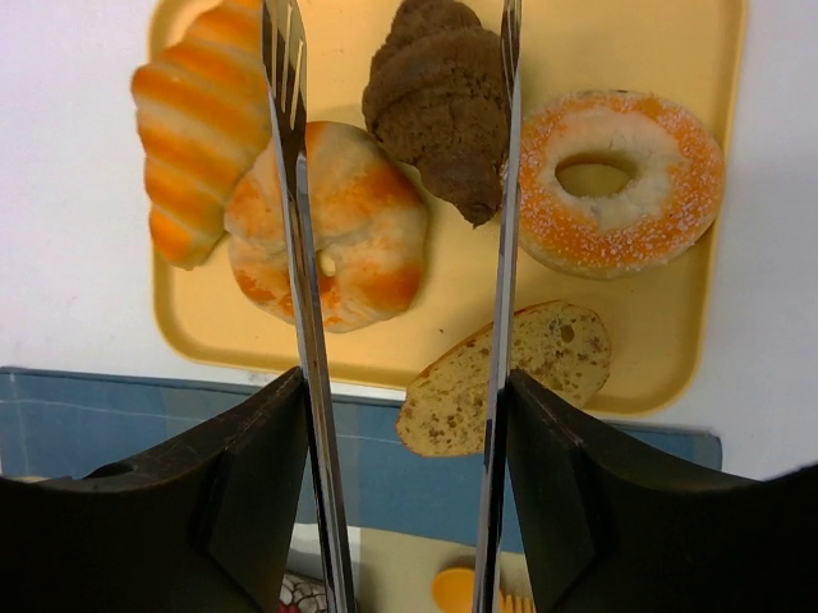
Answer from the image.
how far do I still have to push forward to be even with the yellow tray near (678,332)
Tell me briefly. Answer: The approach depth from the fingertips to the yellow tray near (678,332) is about 69 mm.
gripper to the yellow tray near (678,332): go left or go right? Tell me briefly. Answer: The yellow tray near (678,332) lies to the gripper's right.
